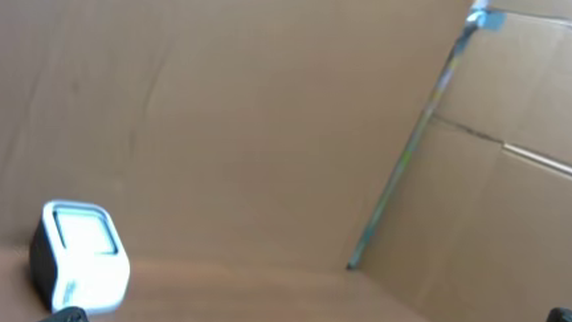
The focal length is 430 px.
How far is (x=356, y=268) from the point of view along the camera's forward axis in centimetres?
113.2

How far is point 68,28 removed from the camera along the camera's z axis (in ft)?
1.83

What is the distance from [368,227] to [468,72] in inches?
18.34

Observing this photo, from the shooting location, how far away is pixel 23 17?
52.7 cm

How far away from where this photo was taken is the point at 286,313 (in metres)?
0.72

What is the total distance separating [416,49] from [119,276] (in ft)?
2.56

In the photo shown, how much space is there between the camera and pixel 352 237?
1.09m

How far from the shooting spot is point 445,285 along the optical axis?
1.00 meters

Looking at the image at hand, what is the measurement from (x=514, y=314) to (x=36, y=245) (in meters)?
0.89

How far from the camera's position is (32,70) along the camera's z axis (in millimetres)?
550

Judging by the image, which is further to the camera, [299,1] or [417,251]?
[417,251]

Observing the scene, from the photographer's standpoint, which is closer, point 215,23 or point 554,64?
point 215,23

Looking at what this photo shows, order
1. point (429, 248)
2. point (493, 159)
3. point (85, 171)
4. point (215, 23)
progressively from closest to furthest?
1. point (85, 171)
2. point (215, 23)
3. point (493, 159)
4. point (429, 248)

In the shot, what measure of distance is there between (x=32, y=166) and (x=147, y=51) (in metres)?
0.22

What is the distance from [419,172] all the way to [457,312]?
13.83 inches

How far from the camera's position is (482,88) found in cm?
102.9

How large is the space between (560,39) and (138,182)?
928 mm

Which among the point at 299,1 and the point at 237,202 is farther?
the point at 237,202

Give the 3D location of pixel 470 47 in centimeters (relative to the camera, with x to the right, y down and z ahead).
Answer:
(46.7, -28.7, 107.2)

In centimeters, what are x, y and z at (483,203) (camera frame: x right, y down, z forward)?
(46.1, 9.9, 97.2)

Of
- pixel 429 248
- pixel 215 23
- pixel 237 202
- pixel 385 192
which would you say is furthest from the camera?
pixel 385 192

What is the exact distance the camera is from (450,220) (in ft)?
3.34

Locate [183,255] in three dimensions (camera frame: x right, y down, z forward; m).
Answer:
(-0.185, 0.171, 0.784)
